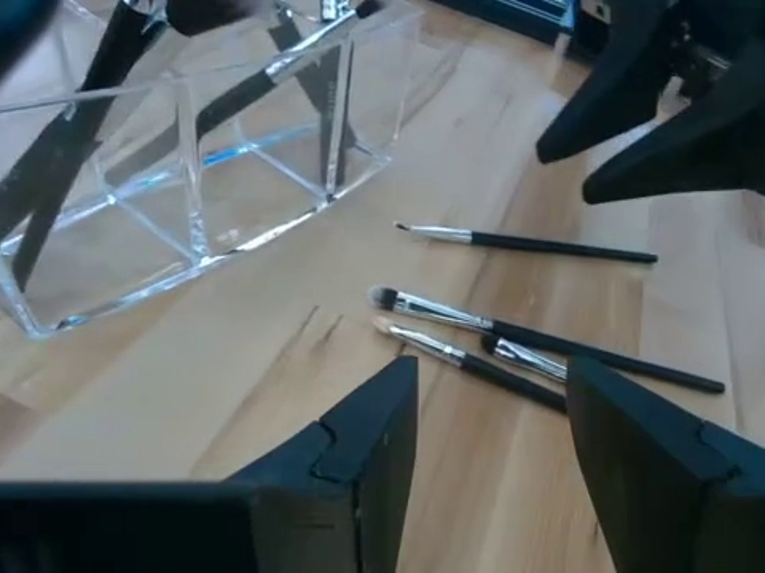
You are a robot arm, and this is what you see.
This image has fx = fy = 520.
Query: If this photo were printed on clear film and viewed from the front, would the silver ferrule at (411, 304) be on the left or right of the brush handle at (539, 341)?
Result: left
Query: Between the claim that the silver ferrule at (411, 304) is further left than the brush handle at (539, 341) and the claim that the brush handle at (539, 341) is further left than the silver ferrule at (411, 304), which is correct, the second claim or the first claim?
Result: the first claim
